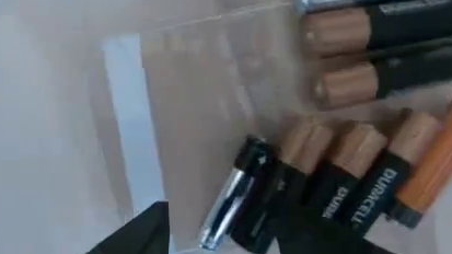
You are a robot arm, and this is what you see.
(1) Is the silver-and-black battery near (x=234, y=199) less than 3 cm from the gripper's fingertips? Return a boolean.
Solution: True
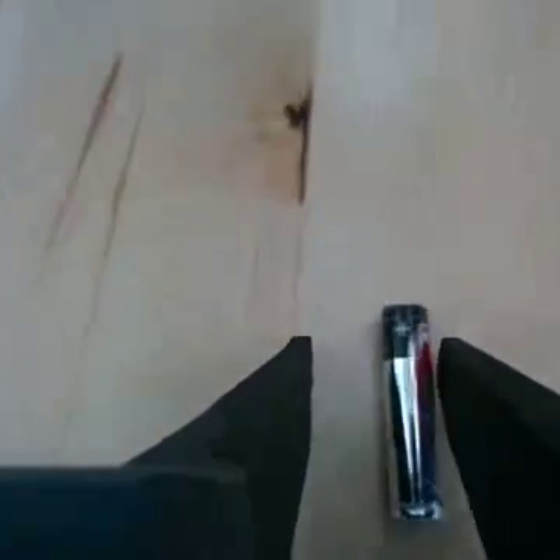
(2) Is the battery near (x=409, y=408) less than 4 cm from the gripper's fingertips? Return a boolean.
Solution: True
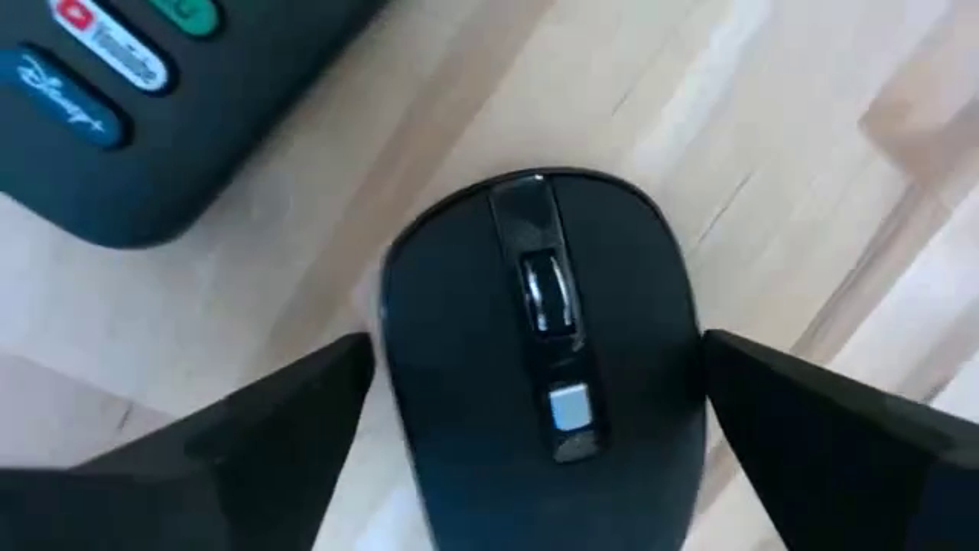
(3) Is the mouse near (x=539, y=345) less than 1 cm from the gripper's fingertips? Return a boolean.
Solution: False
